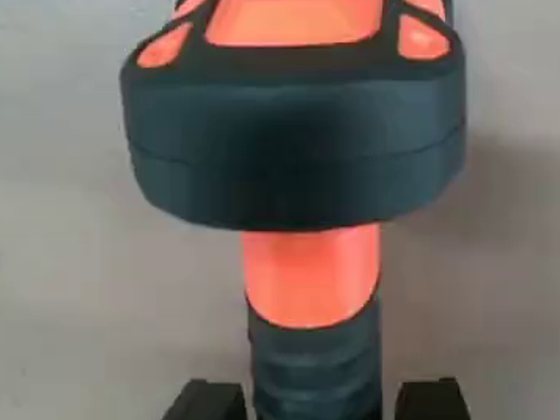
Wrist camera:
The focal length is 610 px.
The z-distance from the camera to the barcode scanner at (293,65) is 10.3 centimetres.
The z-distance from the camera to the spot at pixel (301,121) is 9.9 centimetres.
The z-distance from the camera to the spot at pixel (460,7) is 17.9 centimetres.
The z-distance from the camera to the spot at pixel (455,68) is 10.4 centimetres.
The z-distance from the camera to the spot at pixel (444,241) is 19.4 centimetres.
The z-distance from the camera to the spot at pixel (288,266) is 12.2 centimetres.
